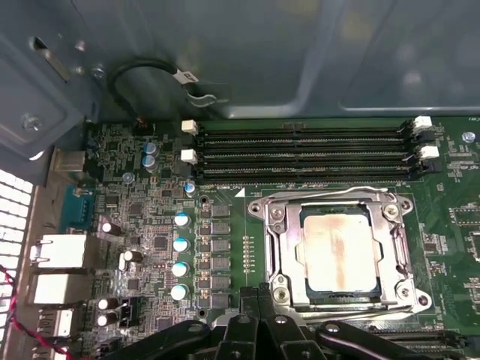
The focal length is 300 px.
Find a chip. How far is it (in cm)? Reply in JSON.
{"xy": [219, 245], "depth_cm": 17.3}
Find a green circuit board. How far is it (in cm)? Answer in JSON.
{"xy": [442, 225], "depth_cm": 18.2}
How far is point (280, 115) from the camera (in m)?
0.205
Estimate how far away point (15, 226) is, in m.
0.140
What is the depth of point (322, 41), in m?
0.143
